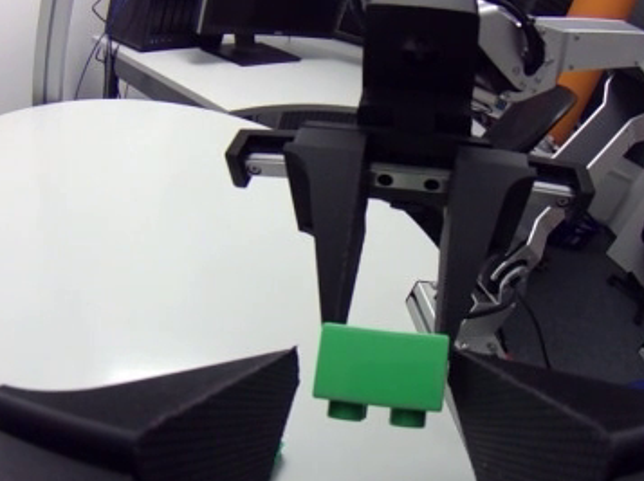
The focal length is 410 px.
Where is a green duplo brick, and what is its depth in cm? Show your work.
Pixel: (379, 364)
Endpoints: (316, 369), (445, 383)
Apparent size = √((445 - 316)² + (383 - 369)²) = 130 px
True size ≈ 3.2 cm
Depth = focal length × true size / apparent size = 410 × 3.2 / 130 = 10.1 cm
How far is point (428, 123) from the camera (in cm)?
15.6
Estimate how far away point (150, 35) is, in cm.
93.9
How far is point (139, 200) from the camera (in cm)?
48.7
